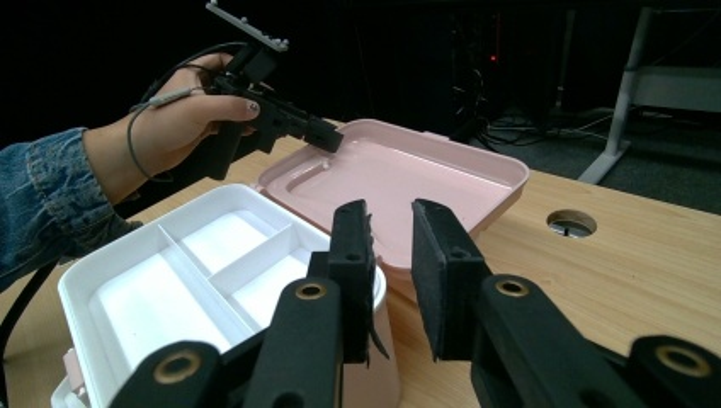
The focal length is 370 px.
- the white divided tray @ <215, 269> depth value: 29.0 centimetres.
